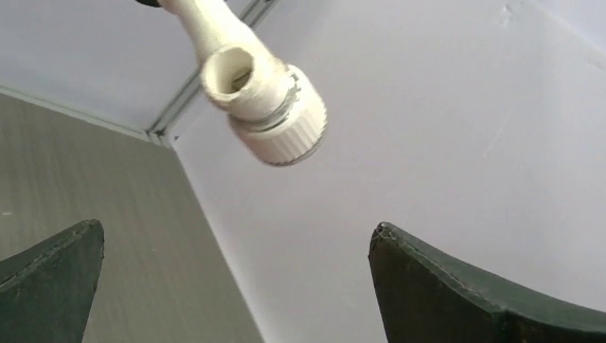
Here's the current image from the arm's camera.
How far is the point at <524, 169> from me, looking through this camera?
Estimated at 59.6 cm.
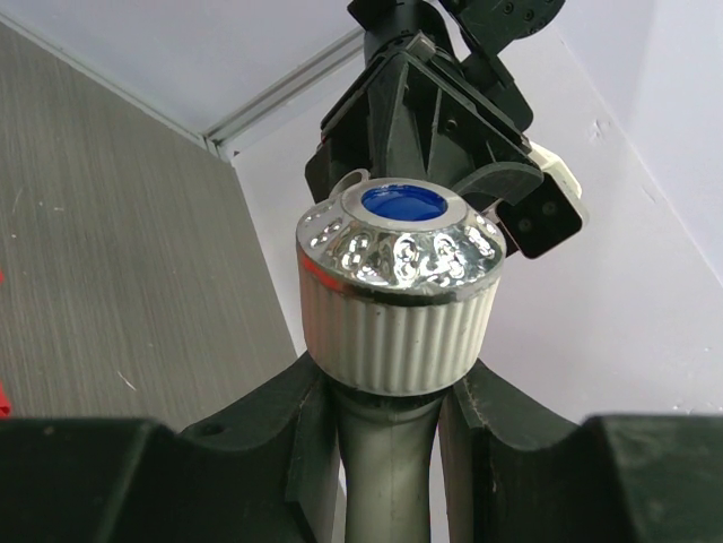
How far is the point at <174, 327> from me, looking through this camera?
Estimated at 57.1 cm.
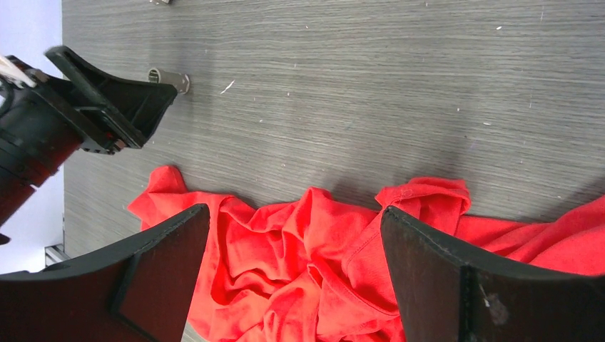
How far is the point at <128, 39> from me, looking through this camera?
Estimated at 44.0 cm.
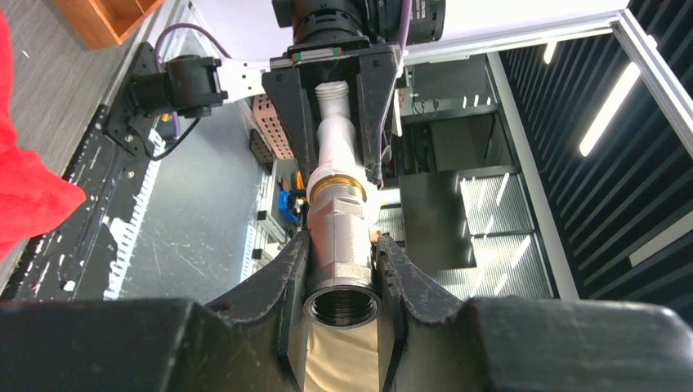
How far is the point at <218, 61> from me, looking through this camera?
Estimated at 51.3 cm.
